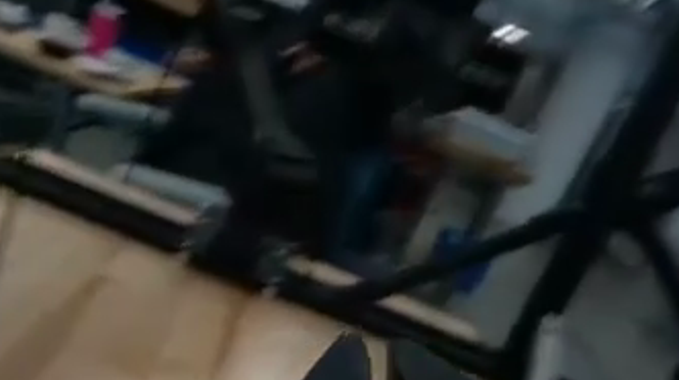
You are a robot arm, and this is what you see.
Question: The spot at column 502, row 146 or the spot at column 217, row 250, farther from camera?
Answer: spot at column 502, row 146

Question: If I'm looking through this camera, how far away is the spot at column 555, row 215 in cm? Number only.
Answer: 76.8

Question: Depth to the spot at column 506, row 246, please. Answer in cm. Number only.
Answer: 76.1

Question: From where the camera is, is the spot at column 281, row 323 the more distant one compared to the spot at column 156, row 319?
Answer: yep

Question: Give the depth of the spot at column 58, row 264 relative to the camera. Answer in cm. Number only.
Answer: 62.6

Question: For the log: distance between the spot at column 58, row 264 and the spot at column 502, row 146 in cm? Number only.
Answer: 229.3

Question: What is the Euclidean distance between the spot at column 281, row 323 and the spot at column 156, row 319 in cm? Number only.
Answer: 15.0

